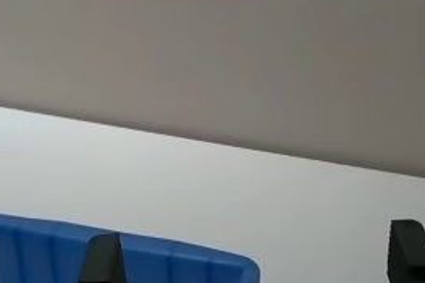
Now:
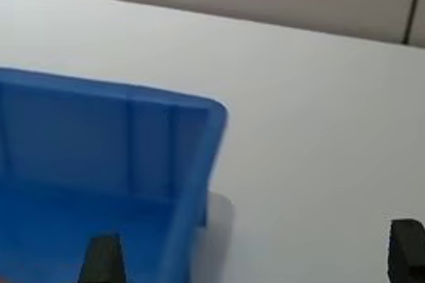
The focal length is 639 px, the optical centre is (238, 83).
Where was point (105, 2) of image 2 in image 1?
[161, 139]
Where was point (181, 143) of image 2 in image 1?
out of view
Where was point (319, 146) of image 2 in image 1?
out of view
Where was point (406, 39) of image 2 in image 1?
out of view
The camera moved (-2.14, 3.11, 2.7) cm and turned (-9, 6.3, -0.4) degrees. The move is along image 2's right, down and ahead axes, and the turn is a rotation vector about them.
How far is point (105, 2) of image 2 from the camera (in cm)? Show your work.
In image 1: (161, 139)
Lens distortion: small
Without the rotation = (161, 139) rotated by (9, -6.3, 0.4) degrees = (88, 38)
Disparity in y = 38 - 2 = 36 px
Pixels from centre = 38 - 83 = -45 px
Depth = (focal length * move down - pixels from centre * move ahead) / disparity = (639 * 3.11 - (-45) * 2.7) / 36 = (1987.29 - (-121.5)) / 36 = 2108.79 / 36 = 58.6 cm
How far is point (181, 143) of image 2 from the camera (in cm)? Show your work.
In image 1: out of view, so can't triangulate
Depth by eye ≈ 34.5 cm
